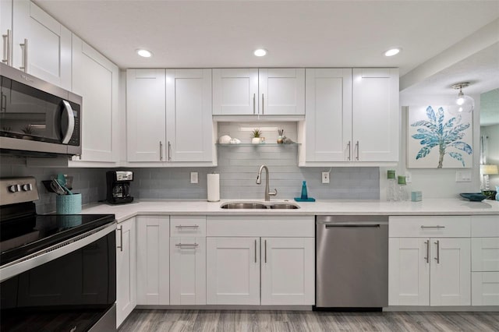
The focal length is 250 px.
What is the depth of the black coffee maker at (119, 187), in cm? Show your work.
Edges: (119, 170), (119, 203)
Physical span ≈ 33.0 cm
Span in the image = 203 - 170 = 33 px
Depth = focal length * physical span / span in the image = 250 * 33.0 / 33 = 250.0 cm
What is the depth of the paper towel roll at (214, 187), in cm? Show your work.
Edges: (213, 173), (213, 202)
Physical span ≈ 30.8 cm
Span in the image = 202 - 173 = 29 px
Depth = focal length * physical span / span in the image = 250 * 30.8 / 29 = 265.5 cm
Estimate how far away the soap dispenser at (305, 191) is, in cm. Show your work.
Edges: (302, 180), (305, 200)
Physical span ≈ 21.3 cm
Span in the image = sqrt((305 - 302)^2 + (200 - 180)^2) = 20 px
Depth = focal length * physical span / span in the image = 250 * 21.3 / 20 = 266.2 cm
